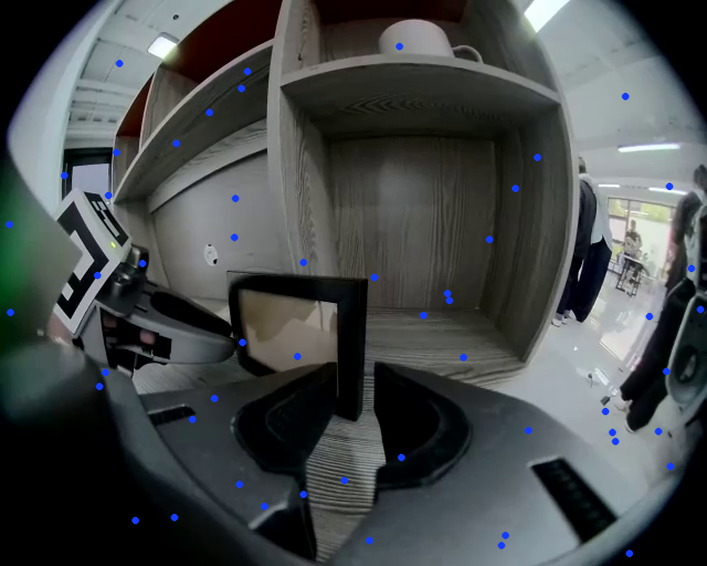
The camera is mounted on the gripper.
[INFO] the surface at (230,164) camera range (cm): 22.1
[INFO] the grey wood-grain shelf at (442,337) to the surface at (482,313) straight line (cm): 10.6
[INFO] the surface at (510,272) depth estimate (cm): 16.9
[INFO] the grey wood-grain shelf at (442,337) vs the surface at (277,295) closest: surface at (277,295)
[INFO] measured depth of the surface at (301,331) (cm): 12.3
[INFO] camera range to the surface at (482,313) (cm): 23.4
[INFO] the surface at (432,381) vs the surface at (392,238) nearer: surface at (432,381)
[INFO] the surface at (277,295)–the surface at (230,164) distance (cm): 29.3
